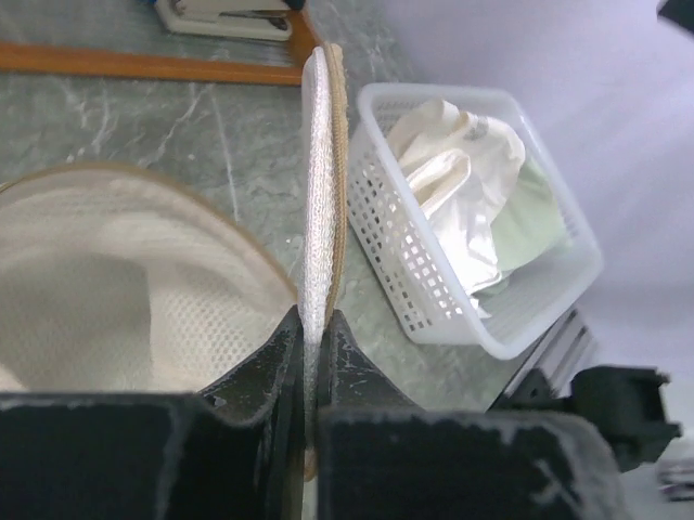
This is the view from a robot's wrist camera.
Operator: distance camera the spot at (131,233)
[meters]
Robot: 0.25 m
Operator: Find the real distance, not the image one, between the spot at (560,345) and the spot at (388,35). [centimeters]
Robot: 53 cm
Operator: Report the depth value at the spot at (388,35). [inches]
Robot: 28 in
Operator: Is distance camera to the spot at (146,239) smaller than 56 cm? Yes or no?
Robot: yes
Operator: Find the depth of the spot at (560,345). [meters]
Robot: 0.67 m
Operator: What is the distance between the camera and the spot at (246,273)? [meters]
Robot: 0.26 m
